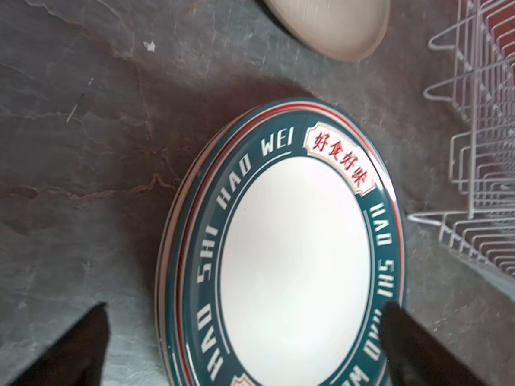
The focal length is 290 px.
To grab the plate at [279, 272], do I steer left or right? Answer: Right.
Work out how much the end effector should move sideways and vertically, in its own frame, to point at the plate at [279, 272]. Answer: Right 0.9 inches, then down 2.4 inches.
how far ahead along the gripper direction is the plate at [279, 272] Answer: 2.9 inches.
